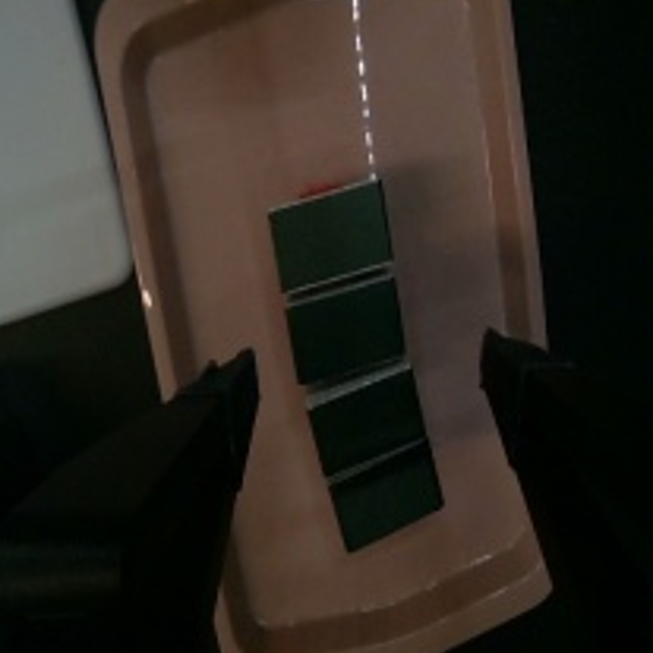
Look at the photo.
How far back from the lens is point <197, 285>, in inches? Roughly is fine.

Somewhere near 8 inches.

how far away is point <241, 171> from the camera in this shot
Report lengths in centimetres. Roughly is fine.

Around 19 centimetres.

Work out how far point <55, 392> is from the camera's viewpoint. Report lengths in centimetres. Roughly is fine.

Approximately 20 centimetres.

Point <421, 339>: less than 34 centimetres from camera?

yes

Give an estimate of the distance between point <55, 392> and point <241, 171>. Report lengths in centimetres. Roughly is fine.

Looks like 10 centimetres.

